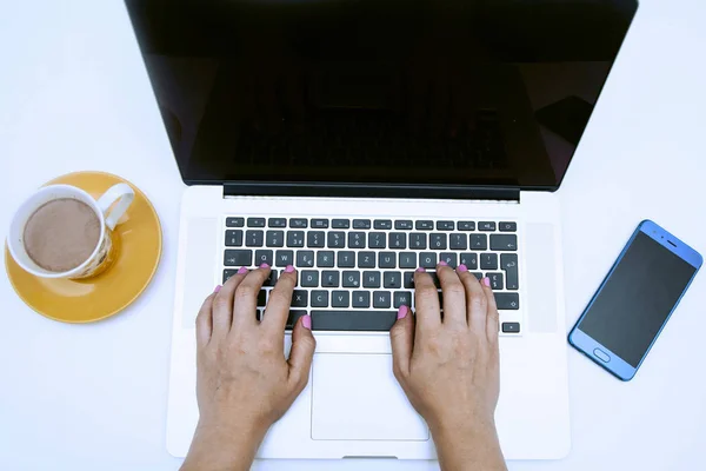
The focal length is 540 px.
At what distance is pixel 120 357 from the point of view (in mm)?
644

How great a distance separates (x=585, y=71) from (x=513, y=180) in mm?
166

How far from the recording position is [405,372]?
61 cm

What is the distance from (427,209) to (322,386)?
246 mm

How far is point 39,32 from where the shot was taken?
698 millimetres

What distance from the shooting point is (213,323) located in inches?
24.3

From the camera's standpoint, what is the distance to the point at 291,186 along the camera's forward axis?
2.14 feet

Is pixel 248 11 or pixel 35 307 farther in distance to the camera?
pixel 35 307

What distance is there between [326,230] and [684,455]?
20.2 inches

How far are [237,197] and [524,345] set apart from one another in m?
0.39

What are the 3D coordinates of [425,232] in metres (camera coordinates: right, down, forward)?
(0.09, 0.00, 0.65)

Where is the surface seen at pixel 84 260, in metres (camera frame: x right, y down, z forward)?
(-0.30, 0.03, 0.61)

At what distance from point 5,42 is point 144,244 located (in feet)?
1.08

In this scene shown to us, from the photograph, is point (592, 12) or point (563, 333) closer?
point (592, 12)

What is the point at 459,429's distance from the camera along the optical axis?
594mm

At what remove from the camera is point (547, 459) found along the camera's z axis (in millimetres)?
633

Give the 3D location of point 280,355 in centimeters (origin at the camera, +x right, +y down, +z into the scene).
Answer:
(-8, 14, 61)

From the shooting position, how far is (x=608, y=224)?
689mm

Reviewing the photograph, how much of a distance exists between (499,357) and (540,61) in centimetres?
33

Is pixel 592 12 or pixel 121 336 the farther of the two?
pixel 121 336

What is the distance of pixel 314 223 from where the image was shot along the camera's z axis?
0.65 metres
